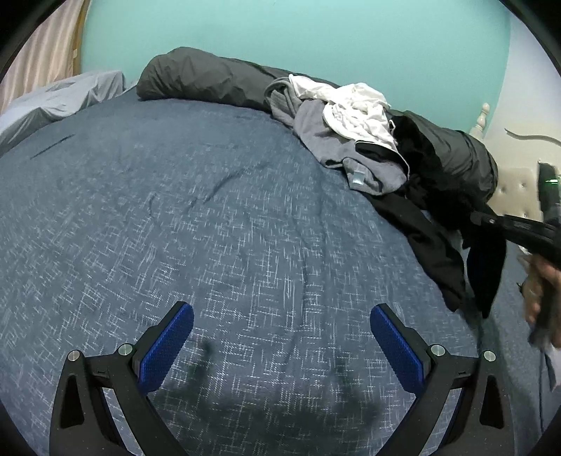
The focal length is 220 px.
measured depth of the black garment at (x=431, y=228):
33.3 cm
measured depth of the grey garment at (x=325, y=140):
51.8 cm
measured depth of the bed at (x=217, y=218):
24.4 cm
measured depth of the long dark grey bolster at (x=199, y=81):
61.4 cm
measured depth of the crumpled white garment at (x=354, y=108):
52.6 cm
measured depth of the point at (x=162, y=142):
36.6 cm
